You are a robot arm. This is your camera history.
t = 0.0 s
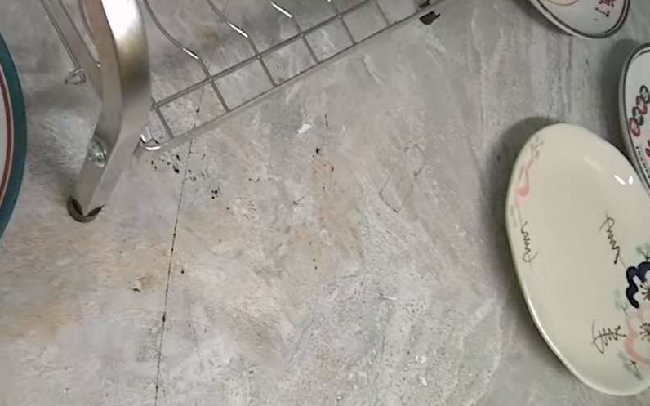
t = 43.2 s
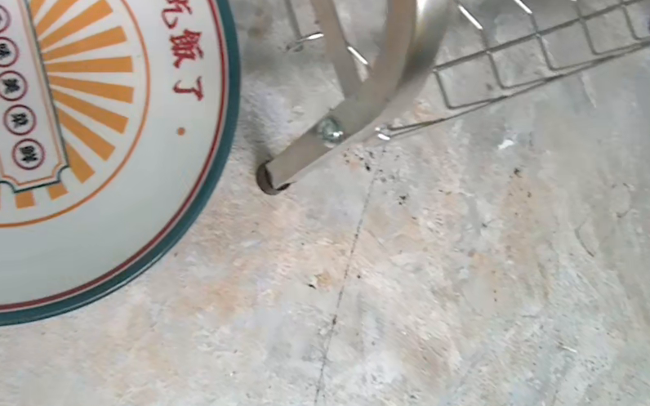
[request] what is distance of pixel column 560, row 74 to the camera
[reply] Along the camera's viewing axis, pixel column 560, row 74 is 36.9 centimeters out.
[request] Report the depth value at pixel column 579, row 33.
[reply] In this image, the depth of pixel column 579, row 33 is roughly 38.2 centimeters.
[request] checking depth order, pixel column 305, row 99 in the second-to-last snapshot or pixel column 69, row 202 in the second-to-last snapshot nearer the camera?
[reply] Of pixel column 305, row 99 in the second-to-last snapshot and pixel column 69, row 202 in the second-to-last snapshot, nearest the camera position is pixel column 69, row 202 in the second-to-last snapshot.
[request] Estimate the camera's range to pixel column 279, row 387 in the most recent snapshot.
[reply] Pixel column 279, row 387 in the most recent snapshot sits 25.8 centimeters from the camera.
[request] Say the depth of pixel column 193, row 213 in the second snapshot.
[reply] Along the camera's viewing axis, pixel column 193, row 213 in the second snapshot is 22.6 centimeters out.
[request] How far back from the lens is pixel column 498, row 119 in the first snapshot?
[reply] From the lens, pixel column 498, row 119 in the first snapshot is about 47.6 centimeters away.
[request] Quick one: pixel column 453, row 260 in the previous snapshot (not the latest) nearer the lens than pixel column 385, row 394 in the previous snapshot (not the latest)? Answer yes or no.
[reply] no
